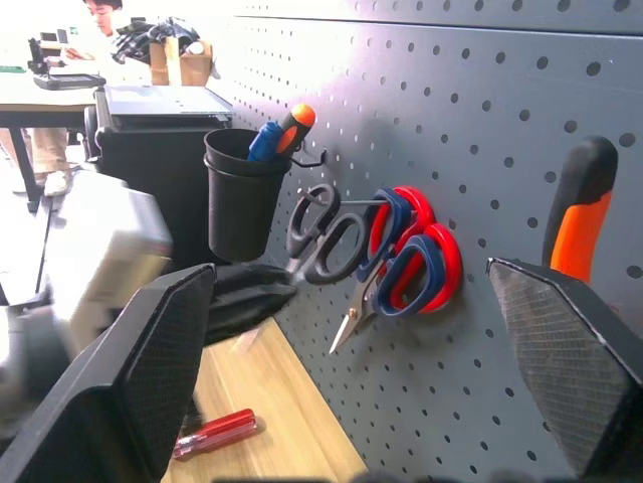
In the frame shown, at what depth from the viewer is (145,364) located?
67 millimetres

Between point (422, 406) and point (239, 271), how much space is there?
0.737ft

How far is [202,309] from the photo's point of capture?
99 mm

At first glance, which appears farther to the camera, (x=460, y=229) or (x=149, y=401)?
(x=460, y=229)

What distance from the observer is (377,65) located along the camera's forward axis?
0.32 meters

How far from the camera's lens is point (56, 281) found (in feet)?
0.62

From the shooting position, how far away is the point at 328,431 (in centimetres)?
42.2

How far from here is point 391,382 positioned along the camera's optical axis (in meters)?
0.40

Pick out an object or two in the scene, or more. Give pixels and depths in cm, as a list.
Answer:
- red-handled screwdriver [216, 433]: 41.7 cm

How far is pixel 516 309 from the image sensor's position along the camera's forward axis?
0.309 feet

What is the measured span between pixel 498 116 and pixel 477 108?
0.053 feet

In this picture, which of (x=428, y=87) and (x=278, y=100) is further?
(x=278, y=100)

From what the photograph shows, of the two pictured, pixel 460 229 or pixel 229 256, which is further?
pixel 229 256

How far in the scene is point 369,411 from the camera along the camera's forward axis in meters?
0.44

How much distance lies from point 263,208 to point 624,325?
35.1cm

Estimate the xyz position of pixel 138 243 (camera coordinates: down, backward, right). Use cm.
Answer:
(0.1, -16.0, -7.2)

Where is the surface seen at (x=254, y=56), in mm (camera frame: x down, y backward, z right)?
(-277, -594, -93)

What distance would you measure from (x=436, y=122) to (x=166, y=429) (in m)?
0.26
